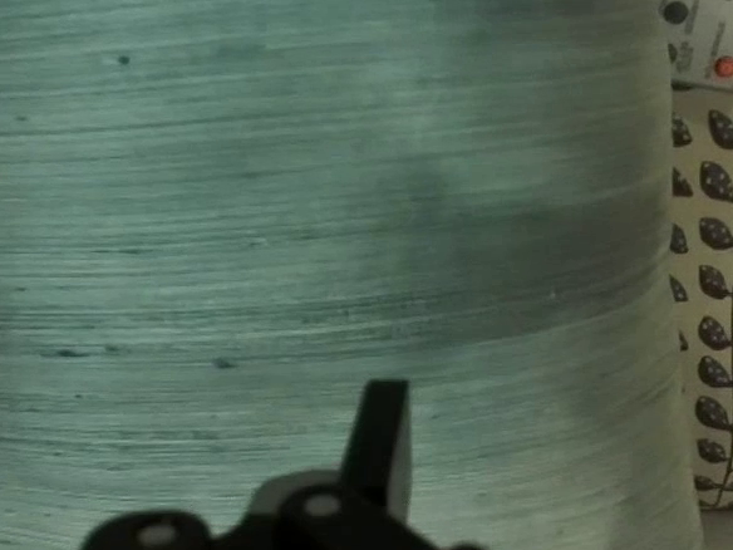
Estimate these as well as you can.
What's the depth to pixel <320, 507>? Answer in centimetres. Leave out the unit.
11.4
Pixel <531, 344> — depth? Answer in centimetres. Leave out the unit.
25.0
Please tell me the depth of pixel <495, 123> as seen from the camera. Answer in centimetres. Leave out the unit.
22.4
